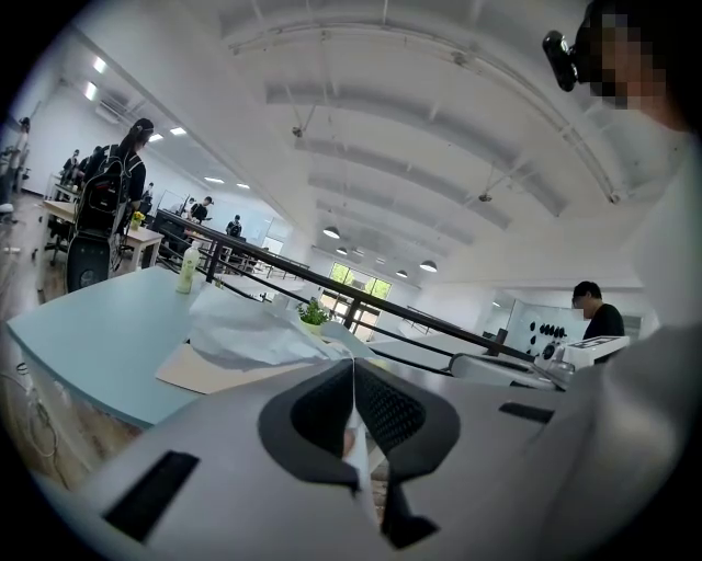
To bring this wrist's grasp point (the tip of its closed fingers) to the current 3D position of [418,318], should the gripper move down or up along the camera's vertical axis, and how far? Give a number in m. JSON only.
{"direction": "down", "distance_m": 0.227}

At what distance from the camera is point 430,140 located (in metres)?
2.098

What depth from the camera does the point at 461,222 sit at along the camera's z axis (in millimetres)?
3937

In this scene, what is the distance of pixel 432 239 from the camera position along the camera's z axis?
5.137 meters

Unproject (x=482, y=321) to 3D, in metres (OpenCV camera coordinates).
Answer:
(3.697, 1.101, 3.847)

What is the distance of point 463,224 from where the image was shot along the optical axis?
12.956 ft

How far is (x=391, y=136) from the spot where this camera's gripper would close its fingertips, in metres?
3.539

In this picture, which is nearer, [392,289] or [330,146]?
[330,146]

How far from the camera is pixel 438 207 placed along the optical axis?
12.467 ft

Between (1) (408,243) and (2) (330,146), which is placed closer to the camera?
(2) (330,146)

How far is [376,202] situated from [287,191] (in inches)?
99.97

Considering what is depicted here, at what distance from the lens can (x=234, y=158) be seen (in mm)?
2143

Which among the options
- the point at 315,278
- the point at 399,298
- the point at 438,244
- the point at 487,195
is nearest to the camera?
the point at 315,278

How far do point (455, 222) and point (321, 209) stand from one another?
4.497 metres

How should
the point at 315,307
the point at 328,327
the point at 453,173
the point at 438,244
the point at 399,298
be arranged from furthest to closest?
the point at 399,298
the point at 438,244
the point at 453,173
the point at 328,327
the point at 315,307

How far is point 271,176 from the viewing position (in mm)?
3229

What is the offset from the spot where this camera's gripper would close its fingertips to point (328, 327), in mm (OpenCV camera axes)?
(-136, 220, 875)

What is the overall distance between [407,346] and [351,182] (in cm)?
429.4

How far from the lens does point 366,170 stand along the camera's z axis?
137.07 inches

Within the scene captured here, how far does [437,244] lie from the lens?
5.374m

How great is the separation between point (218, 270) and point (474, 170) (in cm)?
560.5

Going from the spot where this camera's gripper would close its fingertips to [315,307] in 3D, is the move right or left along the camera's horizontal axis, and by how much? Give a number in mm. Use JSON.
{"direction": "left", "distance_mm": 149}

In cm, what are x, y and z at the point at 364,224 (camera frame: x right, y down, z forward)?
(53.8, -207.5, 568.6)

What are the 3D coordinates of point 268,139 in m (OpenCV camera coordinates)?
(-1.657, -2.918, 2.557)

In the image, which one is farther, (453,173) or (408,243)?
(408,243)

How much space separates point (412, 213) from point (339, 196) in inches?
90.80

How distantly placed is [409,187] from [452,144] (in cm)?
168.1
